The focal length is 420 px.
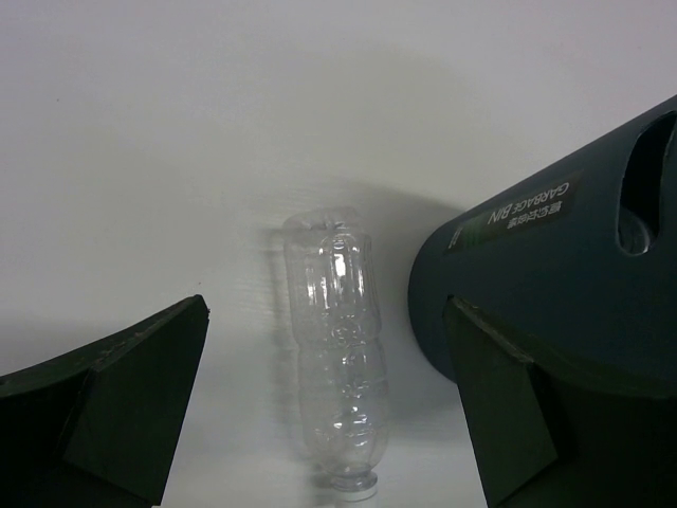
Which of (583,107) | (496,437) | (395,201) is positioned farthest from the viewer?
(583,107)

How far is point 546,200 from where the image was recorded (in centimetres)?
20.6

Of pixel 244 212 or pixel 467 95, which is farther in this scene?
pixel 467 95

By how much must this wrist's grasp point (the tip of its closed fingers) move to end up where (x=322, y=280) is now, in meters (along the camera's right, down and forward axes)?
(-0.007, 0.000, 0.140)

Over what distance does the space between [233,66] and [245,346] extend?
8.75 inches

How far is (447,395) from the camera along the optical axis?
347 millimetres

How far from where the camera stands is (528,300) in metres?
0.202

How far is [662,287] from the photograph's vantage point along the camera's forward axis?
5.57 inches

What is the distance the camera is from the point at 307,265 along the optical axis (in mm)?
296

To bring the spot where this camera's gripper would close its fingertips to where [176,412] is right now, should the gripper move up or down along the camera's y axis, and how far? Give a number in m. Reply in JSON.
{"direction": "down", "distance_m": 0.029}

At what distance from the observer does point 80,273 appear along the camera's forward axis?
27.6 cm

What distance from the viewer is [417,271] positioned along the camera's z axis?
1.114 ft

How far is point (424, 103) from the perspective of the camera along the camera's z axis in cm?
38.7

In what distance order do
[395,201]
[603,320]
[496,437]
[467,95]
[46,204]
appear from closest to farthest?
[496,437] < [603,320] < [46,204] < [395,201] < [467,95]

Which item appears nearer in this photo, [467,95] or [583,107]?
[467,95]

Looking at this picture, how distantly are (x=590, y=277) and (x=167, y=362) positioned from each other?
0.160 metres

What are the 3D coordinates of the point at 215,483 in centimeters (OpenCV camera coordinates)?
(-8.7, 15.7, 28.2)

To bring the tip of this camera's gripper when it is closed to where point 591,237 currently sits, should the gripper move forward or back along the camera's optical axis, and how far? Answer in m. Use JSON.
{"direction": "forward", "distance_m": 0.019}

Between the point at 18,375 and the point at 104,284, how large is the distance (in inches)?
8.87

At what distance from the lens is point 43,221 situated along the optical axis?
27.4cm

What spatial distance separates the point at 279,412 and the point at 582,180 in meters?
0.244

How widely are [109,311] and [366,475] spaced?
204 millimetres

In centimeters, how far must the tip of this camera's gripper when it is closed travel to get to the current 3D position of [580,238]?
11.3

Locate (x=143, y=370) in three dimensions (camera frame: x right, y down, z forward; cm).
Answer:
(-5.0, 2.9, 10.4)

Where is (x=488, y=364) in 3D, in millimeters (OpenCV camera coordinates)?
(37, 28, 106)

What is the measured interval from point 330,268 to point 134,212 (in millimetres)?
144

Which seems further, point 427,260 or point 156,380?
point 427,260
